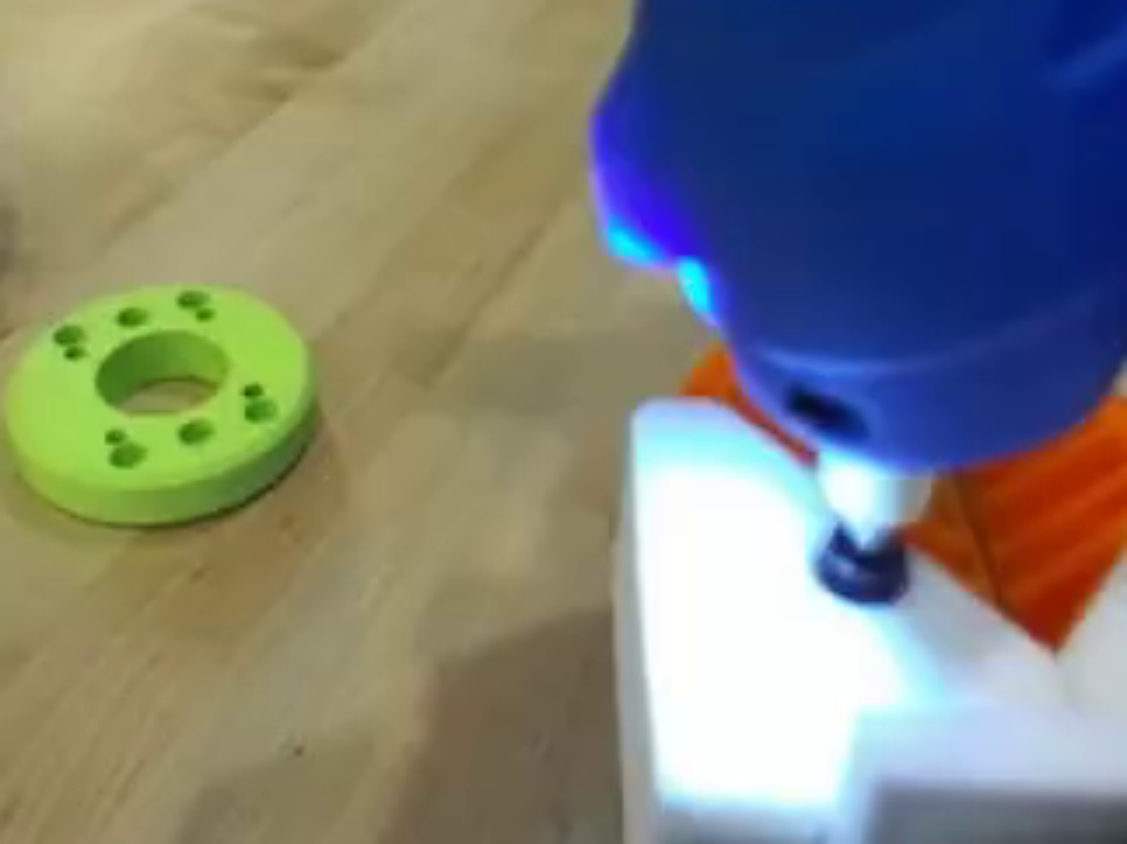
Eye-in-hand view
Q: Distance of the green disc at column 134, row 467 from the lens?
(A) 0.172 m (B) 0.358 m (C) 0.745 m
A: (B)
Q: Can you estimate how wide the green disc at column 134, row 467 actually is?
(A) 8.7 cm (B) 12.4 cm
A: (A)
